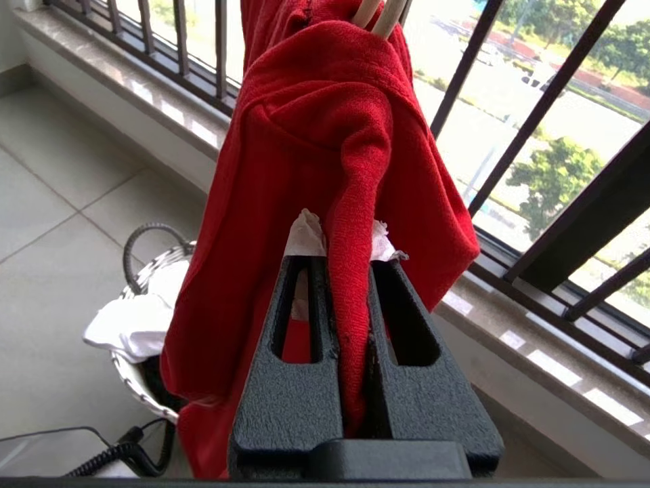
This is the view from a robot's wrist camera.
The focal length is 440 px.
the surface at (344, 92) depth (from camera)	126 mm
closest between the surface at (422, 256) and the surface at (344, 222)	the surface at (344, 222)
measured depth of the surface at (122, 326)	700 mm
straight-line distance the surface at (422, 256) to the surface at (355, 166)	47 mm
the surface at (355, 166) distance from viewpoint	120 mm
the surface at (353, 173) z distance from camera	119 mm
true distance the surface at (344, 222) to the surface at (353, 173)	15 mm
